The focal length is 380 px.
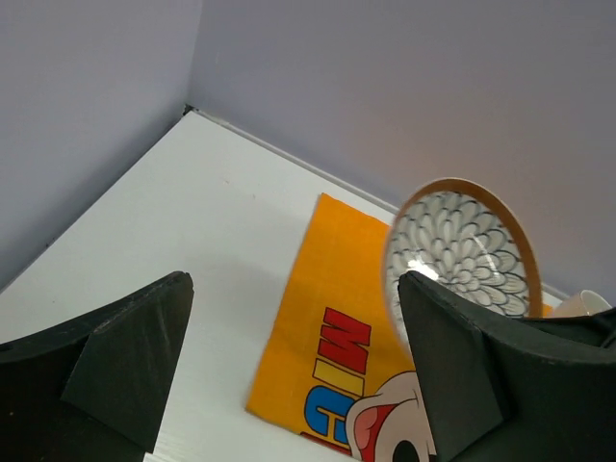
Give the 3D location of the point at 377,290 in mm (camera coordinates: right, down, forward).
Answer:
(107, 86, 603)

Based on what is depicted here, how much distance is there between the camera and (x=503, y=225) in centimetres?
37.9

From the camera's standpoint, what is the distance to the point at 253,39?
2.053 feet

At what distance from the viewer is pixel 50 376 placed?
70 millimetres

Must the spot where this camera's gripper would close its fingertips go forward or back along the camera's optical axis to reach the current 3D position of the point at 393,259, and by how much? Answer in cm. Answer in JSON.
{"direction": "forward", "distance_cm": 18.9}

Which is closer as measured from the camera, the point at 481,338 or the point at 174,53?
the point at 481,338

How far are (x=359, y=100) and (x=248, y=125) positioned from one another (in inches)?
8.80

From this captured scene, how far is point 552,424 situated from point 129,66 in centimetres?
56.2

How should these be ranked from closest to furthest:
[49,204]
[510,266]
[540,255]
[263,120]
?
[510,266], [49,204], [263,120], [540,255]

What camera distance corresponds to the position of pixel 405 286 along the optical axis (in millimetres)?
146

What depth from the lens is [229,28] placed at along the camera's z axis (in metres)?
0.621

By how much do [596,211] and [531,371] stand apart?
31.56 inches

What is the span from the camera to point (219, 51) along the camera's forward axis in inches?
25.64

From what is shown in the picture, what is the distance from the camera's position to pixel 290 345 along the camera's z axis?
0.483 meters

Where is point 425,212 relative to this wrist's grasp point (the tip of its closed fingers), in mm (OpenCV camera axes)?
(117, -40, 215)

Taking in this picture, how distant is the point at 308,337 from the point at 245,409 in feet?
0.408

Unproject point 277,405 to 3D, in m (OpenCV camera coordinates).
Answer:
(-0.038, 0.194, 0.429)

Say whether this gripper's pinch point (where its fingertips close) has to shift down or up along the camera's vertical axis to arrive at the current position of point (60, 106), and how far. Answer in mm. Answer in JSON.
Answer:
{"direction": "up", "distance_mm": 153}

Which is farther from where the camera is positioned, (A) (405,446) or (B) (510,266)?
(A) (405,446)

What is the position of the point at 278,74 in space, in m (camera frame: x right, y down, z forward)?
(-0.056, -0.283, 0.656)

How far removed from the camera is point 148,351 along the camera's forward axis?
0.111 meters

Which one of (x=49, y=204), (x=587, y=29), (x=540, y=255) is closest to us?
(x=49, y=204)

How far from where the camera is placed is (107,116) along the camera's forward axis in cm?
48.7

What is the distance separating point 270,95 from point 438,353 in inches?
25.88

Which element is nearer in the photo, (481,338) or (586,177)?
(481,338)

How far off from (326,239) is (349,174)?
0.629 ft

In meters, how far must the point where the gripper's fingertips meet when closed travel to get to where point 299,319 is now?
0.376
